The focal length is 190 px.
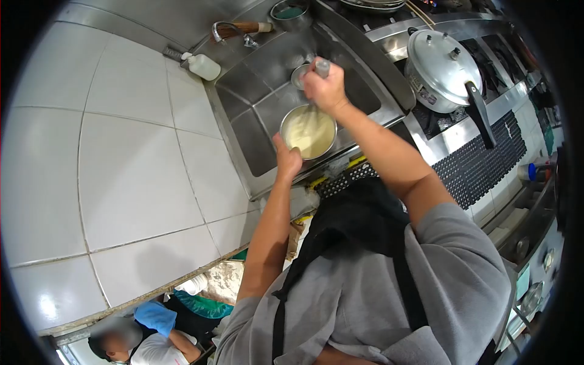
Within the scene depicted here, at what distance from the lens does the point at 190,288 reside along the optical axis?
1.894 feet

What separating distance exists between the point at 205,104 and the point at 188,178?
391 mm

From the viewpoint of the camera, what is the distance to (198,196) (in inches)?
17.94

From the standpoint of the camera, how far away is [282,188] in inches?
18.33

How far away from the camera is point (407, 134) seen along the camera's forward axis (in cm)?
50.3

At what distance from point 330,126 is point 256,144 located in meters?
0.477

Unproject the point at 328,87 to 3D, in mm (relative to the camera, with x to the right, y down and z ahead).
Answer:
(75, -176, 280)

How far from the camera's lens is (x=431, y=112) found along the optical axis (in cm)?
43.3

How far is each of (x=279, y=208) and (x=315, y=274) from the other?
22.1cm

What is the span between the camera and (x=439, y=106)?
14.54 inches

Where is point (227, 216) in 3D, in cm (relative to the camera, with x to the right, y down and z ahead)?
(-16.5, 7.5, 52.3)

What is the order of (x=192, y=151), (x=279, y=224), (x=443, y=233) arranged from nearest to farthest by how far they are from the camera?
(x=443, y=233) < (x=279, y=224) < (x=192, y=151)

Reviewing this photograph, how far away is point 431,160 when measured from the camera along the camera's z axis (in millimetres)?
468

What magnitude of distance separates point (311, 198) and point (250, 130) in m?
0.625

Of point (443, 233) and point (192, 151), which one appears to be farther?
point (192, 151)

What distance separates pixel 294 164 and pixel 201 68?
57.6 cm

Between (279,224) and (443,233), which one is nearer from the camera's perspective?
(443,233)

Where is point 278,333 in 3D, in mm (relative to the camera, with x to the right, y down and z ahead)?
(-8, 182, 188)

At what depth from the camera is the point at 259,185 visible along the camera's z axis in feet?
2.212

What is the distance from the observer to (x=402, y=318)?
0.391 ft

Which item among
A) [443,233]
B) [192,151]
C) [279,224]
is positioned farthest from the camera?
[192,151]

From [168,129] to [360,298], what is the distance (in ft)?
1.898
